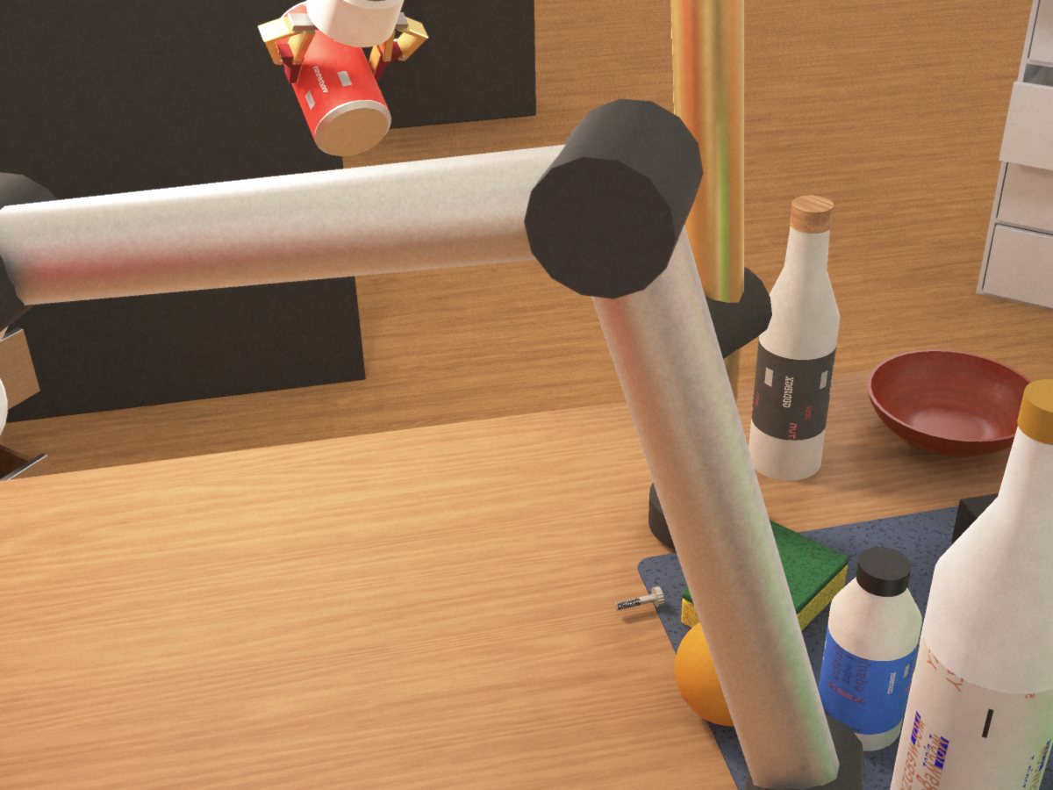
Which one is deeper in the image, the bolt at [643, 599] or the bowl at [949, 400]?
bowl
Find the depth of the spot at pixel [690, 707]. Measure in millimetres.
800
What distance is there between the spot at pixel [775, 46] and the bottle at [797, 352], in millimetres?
3302
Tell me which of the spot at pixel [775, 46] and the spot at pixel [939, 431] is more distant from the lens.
spot at pixel [775, 46]
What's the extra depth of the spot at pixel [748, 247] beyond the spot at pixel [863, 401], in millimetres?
1710
